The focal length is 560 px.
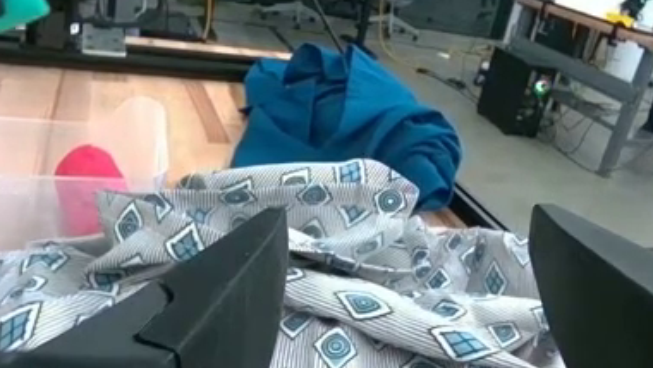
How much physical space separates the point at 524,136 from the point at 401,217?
10.198 ft

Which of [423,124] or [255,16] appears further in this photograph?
[255,16]

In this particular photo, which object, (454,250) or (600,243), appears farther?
(454,250)

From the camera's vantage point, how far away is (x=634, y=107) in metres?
2.788

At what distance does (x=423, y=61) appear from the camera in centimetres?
400.1

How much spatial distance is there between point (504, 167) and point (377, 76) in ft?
7.768

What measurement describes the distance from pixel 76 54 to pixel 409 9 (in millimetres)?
3842

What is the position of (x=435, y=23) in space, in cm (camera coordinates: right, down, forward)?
(86.3, -126.4, 426.4)

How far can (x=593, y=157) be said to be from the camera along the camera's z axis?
3083mm

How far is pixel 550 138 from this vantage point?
3281 mm

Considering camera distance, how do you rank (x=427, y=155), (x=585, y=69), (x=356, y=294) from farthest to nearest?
(x=585, y=69) > (x=427, y=155) > (x=356, y=294)

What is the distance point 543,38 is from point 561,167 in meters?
0.865

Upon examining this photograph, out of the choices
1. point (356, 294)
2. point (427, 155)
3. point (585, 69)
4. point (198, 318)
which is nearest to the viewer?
point (198, 318)

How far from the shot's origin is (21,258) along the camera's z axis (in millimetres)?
299

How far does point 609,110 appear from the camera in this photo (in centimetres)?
313.2

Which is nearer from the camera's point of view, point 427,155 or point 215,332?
point 215,332

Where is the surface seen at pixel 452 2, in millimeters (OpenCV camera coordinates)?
(991, -1417, 4214)

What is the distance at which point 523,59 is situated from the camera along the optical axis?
3.105m

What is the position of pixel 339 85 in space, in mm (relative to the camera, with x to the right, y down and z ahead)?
(14, -102, 571)

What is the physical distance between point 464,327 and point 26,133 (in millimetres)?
380

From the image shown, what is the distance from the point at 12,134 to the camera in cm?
46.5

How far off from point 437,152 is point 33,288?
34.7cm

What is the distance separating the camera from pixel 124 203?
1.037ft
